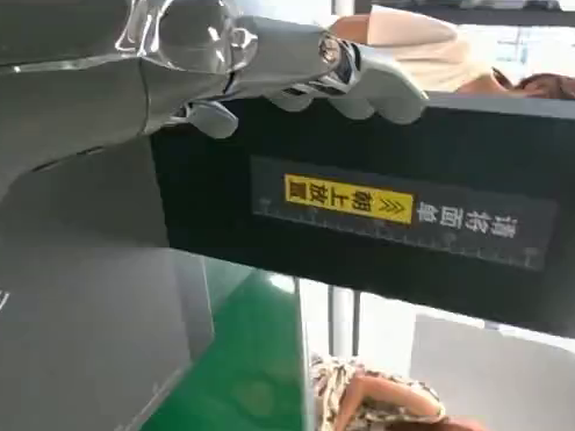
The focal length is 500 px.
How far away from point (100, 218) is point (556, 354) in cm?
275.7

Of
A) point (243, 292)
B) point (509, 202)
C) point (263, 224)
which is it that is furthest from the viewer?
point (243, 292)

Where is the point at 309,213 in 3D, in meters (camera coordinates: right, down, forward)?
(0.016, -0.002, 0.369)

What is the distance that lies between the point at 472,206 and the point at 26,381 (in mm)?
311

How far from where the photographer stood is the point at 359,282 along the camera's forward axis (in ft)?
1.239

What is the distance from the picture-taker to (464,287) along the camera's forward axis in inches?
13.39

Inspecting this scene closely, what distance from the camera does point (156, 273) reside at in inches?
17.62

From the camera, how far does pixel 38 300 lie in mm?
331

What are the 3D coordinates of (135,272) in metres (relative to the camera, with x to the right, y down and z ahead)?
(-0.128, 0.048, 0.421)

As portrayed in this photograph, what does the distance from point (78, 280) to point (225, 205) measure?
12.2 cm

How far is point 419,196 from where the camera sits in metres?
0.324

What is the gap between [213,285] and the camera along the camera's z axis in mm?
571

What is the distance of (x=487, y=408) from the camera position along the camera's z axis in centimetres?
274.9

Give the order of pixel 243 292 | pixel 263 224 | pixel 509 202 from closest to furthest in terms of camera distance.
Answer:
pixel 509 202 < pixel 263 224 < pixel 243 292

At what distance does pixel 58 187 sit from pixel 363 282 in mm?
224

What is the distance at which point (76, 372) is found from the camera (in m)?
0.371

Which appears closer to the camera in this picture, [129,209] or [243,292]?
[129,209]

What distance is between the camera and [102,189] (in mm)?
371

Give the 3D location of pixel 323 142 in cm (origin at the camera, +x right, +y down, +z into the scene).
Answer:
(2.4, -4.9, 33.6)

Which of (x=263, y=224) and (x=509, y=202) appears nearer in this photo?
(x=509, y=202)

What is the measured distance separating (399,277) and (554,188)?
0.122m

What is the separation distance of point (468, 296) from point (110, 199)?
271 mm
